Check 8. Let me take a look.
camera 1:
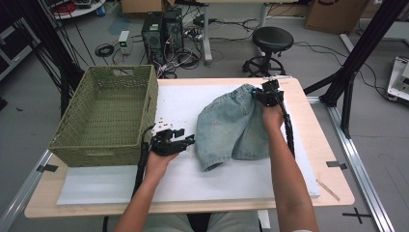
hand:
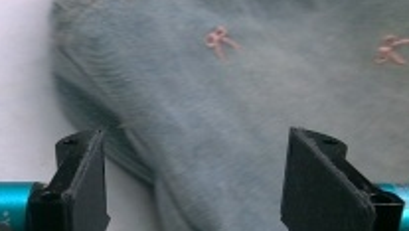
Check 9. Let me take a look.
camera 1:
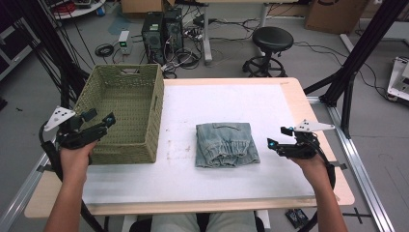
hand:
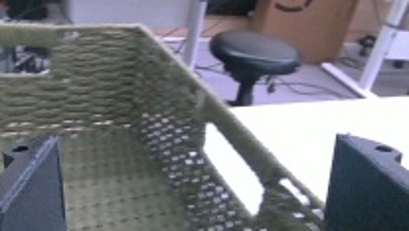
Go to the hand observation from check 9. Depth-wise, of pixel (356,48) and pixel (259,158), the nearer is pixel (259,158).
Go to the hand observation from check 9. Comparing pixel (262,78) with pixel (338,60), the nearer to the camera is pixel (262,78).
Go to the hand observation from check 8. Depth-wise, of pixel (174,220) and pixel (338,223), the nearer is pixel (338,223).
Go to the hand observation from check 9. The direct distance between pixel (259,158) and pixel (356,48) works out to 3177 millimetres.
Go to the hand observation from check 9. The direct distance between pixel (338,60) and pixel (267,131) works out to 2582 millimetres.
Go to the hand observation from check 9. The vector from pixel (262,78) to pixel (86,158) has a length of 1105 millimetres.
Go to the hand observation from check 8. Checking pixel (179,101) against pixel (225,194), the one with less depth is pixel (225,194).
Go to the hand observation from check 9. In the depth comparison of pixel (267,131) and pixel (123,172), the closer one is pixel (123,172).
